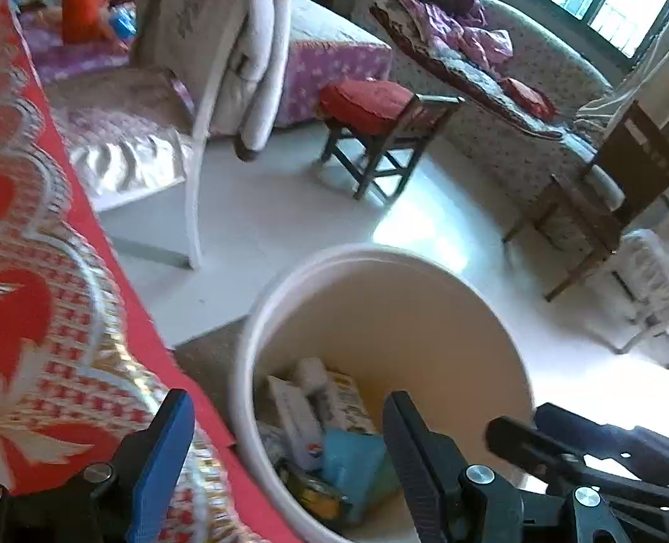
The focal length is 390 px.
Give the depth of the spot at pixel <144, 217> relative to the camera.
43.3 inches
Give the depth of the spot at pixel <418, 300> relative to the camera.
14.8 inches
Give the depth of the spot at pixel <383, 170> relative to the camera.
62.3 inches
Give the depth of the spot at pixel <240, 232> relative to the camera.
47.6 inches
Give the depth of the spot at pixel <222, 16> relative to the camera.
21.3 inches
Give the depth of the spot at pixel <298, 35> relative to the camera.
52.6 inches
